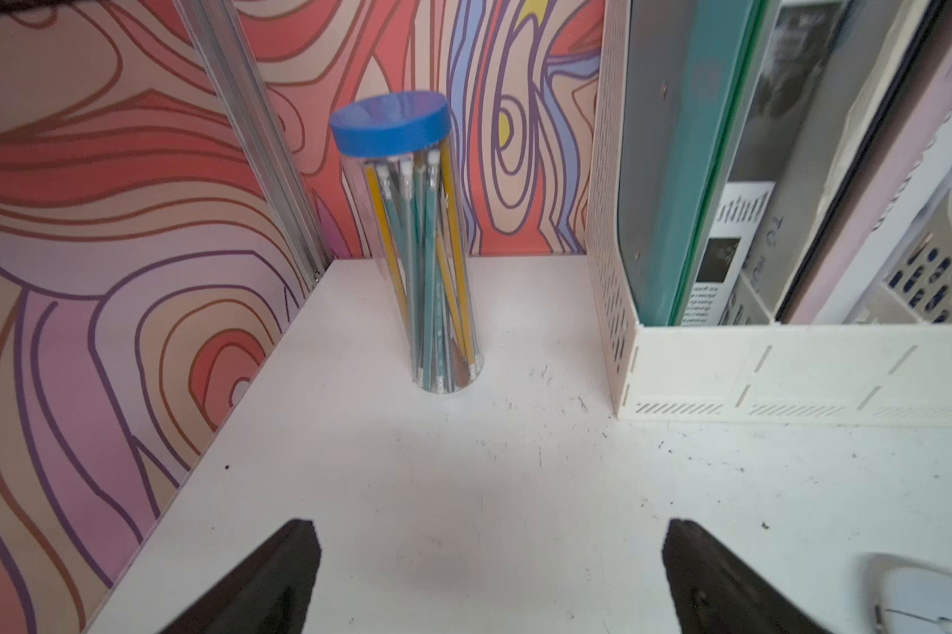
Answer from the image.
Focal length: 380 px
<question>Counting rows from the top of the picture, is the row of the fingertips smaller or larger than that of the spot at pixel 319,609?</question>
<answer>The row number is smaller for the fingertips.</answer>
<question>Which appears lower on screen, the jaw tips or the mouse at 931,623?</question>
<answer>In the image, the mouse at 931,623 appears lower than the jaw tips.</answer>
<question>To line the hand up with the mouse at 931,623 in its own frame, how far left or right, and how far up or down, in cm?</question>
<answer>You'd move 21.5 cm right and 11.2 cm down.</answer>
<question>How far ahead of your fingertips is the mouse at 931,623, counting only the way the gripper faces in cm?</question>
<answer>Around 3.9 cm to go.</answer>
